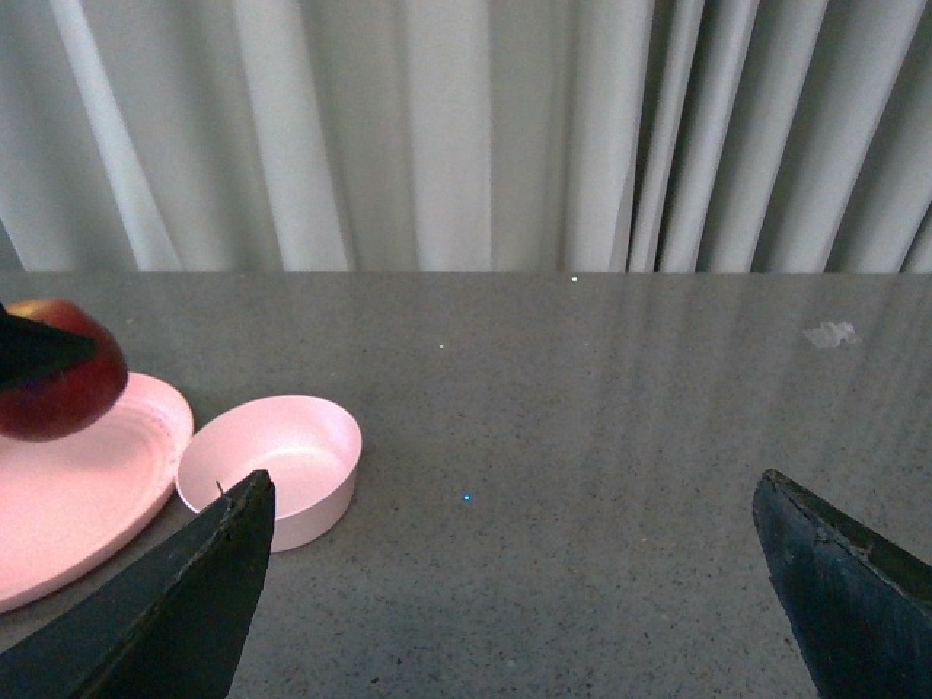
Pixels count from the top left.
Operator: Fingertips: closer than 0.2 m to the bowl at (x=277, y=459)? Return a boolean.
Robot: false
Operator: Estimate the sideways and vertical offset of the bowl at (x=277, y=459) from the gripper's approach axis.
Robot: 0.150 m left and 0.214 m down
